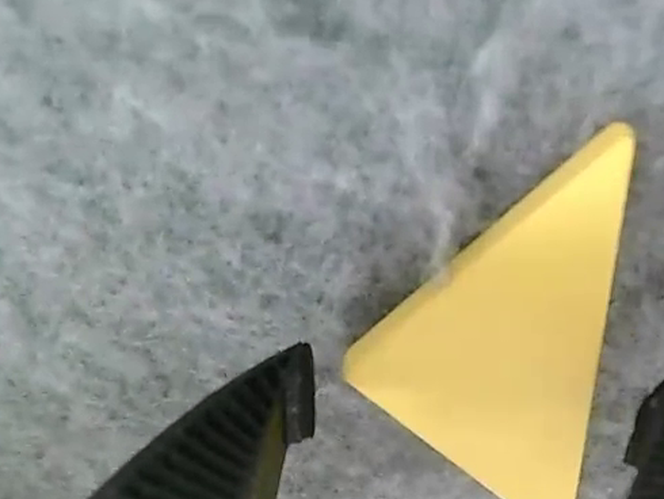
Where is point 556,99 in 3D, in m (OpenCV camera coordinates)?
(0.039, -0.026, 0.105)

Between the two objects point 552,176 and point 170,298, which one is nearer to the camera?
point 552,176

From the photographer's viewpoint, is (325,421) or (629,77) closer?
(629,77)

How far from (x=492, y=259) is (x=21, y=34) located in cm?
9.3

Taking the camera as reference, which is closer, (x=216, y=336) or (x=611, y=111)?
(x=611, y=111)

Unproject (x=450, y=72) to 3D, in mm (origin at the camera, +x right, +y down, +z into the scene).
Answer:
(20, -30, 106)

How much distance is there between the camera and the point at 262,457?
9.7 centimetres

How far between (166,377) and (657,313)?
0.355 ft

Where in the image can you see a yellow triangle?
(523,350)

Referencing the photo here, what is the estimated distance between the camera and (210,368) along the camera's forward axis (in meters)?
0.141

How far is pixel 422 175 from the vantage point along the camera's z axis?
4.50 inches

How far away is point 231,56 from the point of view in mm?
110

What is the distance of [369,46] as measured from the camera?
0.346ft

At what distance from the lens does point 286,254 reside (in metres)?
0.126

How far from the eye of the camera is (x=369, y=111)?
110 mm

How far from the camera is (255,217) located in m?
0.123

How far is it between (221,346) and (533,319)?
68 mm
